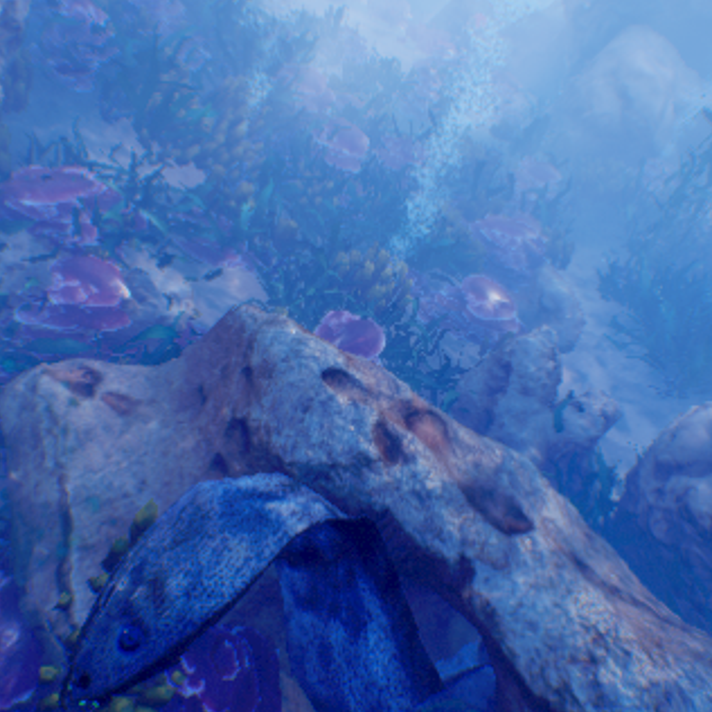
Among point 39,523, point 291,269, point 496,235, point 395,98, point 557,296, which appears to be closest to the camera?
point 39,523

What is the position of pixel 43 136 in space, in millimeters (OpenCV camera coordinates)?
(-3857, -2721, 9079)

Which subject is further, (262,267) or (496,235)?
(496,235)

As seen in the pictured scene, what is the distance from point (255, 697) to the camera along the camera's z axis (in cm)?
505

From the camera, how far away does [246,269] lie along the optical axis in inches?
380

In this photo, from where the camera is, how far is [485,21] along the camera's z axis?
71.5 ft

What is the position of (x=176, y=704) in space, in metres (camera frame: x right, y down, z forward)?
(-1.23, 2.40, 4.99)

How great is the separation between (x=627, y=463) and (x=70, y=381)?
7.66 m

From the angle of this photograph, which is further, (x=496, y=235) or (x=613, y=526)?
(x=496, y=235)

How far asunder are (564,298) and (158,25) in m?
7.33

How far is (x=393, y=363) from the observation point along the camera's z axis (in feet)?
31.5

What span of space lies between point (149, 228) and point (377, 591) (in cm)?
587

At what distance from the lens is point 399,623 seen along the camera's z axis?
4510mm

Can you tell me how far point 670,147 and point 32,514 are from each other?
54.1 ft

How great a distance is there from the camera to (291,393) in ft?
17.5

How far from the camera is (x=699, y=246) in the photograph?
14567 mm

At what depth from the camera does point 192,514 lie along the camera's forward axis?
3.80 m

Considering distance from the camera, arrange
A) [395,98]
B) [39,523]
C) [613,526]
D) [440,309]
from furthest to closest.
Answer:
[395,98] > [440,309] > [613,526] > [39,523]

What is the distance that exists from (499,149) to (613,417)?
10.4 metres

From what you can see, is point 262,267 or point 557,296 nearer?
point 262,267

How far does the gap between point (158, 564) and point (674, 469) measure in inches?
245

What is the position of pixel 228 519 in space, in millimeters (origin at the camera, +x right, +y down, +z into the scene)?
(-655, 851, 3759)

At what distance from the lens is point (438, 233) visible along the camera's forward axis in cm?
1181
